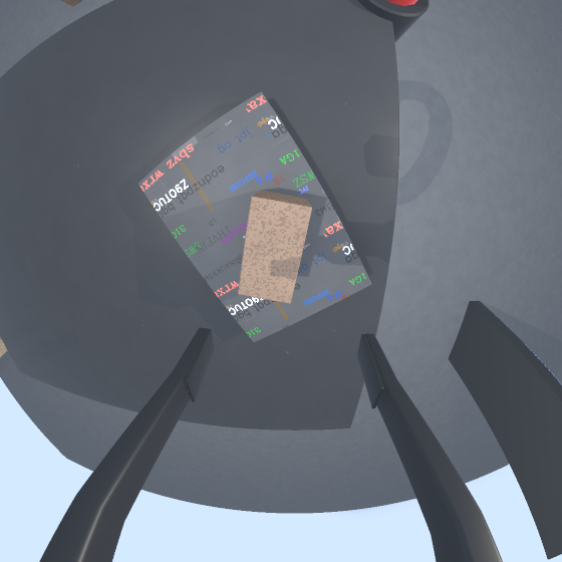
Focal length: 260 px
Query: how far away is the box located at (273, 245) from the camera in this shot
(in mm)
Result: The box located at (273, 245) sits about 189 millimetres away.
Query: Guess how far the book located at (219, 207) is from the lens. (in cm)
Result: It's about 23.6 centimetres away.
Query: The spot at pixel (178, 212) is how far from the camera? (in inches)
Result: Estimated at 9.4 inches.
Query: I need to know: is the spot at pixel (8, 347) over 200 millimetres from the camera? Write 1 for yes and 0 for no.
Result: 1
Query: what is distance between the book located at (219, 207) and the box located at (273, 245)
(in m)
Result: It's about 0.084 metres.
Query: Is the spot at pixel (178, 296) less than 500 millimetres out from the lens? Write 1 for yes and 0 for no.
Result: 1
